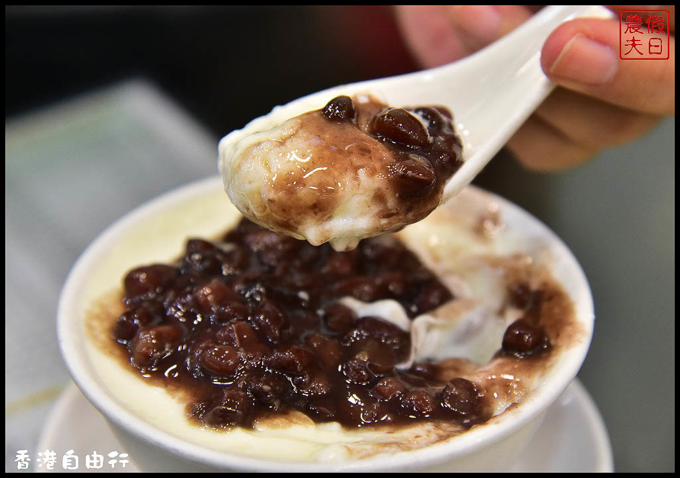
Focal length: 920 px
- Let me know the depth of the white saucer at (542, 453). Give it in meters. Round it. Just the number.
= 0.21
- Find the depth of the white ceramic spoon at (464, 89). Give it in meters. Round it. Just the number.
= 0.21
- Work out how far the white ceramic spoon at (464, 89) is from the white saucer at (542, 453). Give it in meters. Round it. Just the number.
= 0.09
